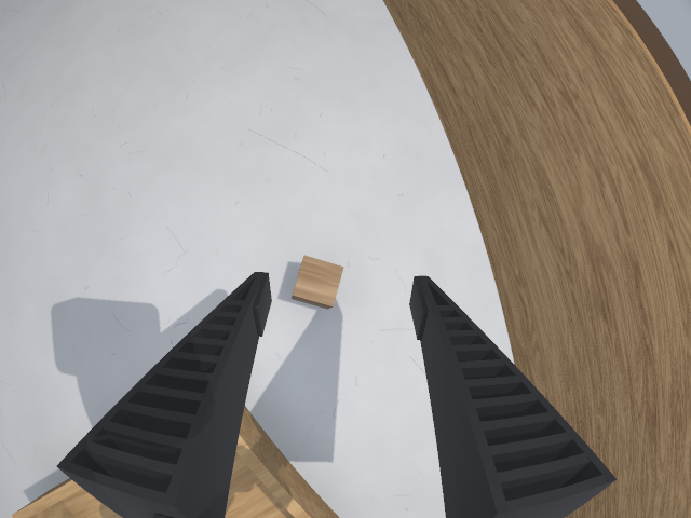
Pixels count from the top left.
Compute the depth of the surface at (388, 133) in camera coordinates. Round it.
27cm or so.
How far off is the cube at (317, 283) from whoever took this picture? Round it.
The depth is 21cm.
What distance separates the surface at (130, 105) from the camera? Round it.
It's 24cm away.
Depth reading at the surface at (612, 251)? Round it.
Around 35cm.
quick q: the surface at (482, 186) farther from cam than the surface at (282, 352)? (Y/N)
Y.
